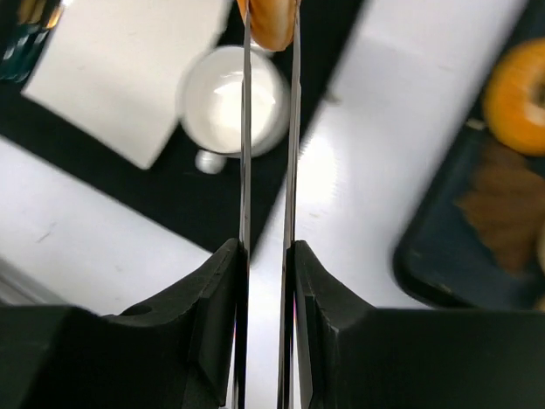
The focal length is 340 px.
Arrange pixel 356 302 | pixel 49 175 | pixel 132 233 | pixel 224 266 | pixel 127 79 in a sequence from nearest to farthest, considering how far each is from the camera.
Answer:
pixel 356 302 < pixel 224 266 < pixel 127 79 < pixel 132 233 < pixel 49 175

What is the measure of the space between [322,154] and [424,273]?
0.161m

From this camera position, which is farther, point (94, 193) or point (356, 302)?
point (94, 193)

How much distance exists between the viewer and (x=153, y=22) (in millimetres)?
396

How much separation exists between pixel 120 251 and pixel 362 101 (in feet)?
1.132

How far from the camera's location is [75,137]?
43.9 cm

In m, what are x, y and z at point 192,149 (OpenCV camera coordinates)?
(-0.091, -0.062, 0.394)

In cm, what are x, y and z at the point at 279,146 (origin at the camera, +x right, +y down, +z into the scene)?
(0.8, -6.2, 36.6)

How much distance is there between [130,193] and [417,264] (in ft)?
1.108

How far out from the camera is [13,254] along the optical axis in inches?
19.46

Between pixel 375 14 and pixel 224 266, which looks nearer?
pixel 224 266

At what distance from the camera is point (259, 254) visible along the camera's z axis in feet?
1.282

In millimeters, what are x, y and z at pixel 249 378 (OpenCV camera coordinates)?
(-27, 206, 404)

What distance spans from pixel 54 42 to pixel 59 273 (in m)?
0.302

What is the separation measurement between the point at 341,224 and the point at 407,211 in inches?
2.67

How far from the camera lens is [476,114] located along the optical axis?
1.047ft

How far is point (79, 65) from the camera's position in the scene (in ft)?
1.397

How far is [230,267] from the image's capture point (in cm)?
11.2

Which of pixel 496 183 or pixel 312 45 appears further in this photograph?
pixel 312 45

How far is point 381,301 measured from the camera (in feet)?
1.174

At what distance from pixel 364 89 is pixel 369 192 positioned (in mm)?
107

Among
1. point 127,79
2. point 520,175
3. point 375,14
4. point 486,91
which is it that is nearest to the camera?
point 520,175

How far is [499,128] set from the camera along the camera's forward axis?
11.47 inches
